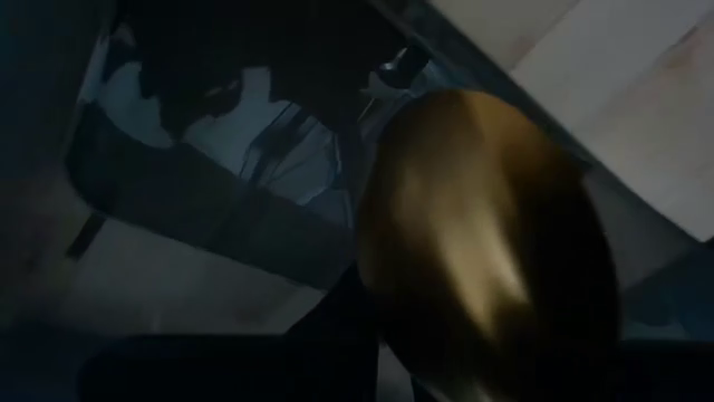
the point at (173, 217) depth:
14.9 cm.
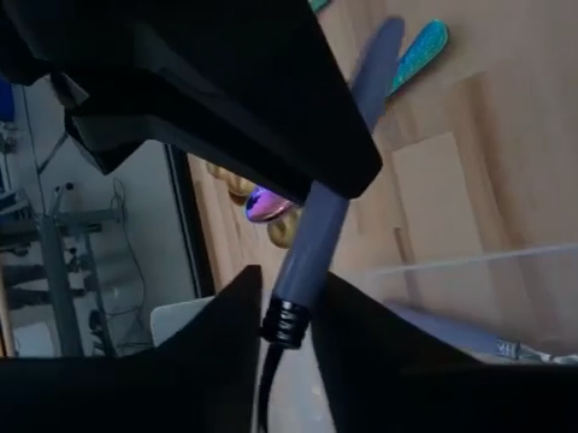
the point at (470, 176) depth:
24.0 cm.
